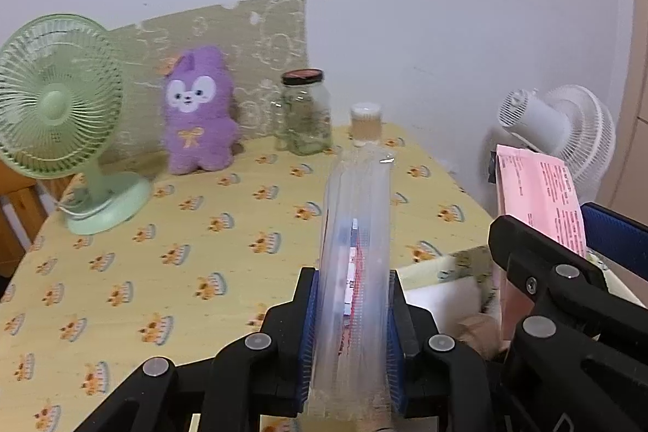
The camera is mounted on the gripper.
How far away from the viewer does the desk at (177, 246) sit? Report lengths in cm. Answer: 38.2 cm
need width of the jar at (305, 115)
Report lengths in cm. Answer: 8.7 cm
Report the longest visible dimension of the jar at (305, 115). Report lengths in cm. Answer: 14.9 cm
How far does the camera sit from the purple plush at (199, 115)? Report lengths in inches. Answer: 20.0 in
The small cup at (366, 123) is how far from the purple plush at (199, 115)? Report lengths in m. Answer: 0.286 m
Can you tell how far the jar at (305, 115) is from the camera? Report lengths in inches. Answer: 21.5 in
